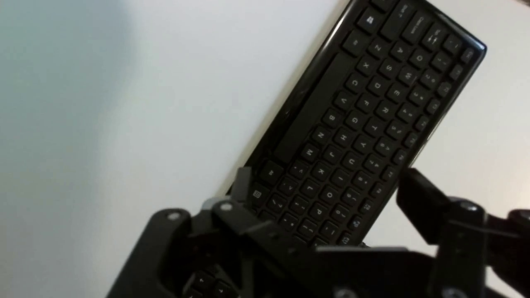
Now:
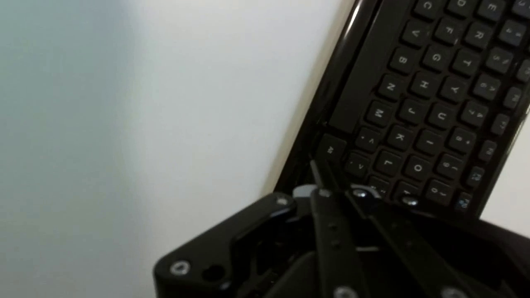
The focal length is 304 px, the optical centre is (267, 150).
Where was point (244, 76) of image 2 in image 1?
[217, 107]
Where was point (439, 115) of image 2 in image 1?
[350, 160]
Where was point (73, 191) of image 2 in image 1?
[66, 173]
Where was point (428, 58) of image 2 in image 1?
[349, 119]
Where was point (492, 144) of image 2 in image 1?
[381, 186]
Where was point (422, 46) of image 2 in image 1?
[347, 110]
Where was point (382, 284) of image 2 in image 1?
on the gripper
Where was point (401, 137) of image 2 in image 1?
[321, 171]
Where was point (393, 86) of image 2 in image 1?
[322, 135]
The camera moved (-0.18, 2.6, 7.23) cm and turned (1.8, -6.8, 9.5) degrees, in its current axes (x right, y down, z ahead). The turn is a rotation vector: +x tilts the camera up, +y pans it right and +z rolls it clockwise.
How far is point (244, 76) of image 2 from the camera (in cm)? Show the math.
Same point in image 1: (217, 107)
Lens distortion: small
With the camera's turn undone = (217, 107) rotated by (-1.8, 6.8, -9.5) degrees = (248, 123)
Shift in y = 123 − 76 = 47 px
Pixels from centre = 123 − 150 = -27 px
Depth = (focal length × move down − pixels from centre × move ahead) / shift = (304 × 2.6 − (-27) × 7.23) / 47 = (790.4 − (-195.21)) / 47 = 985.61 / 47 = 21.0 cm
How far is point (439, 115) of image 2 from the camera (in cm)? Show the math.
Same point in image 1: (350, 160)
Lens distortion: small
With the camera's turn undone = (350, 160) rotated by (-1.8, 6.8, -9.5) degrees = (392, 153)
Shift in x = 392 − 439 = -47 px
Pixels from centre = 392 − 267 = 125 px
Depth = (focal length × move right − pixels from centre × move ahead) / shift = (304 × (-0.18) − 125 × 7.23) / (-47) = (-54.72 − 903.75) / (-47) = -958.47 / (-47) = 20.4 cm
